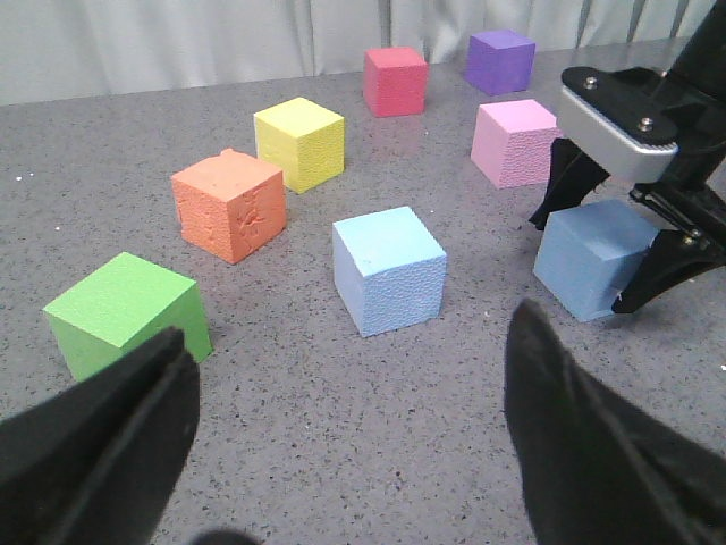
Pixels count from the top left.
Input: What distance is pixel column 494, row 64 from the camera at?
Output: 69 cm or so.
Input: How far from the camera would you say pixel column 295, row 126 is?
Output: Its depth is about 50 cm.
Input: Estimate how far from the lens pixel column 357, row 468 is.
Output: I'd estimate 31 cm.
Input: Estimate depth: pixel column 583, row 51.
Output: It's 85 cm away.
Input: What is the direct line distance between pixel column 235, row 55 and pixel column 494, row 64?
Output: Straight line: 33 cm.
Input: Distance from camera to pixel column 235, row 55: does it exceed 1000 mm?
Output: no
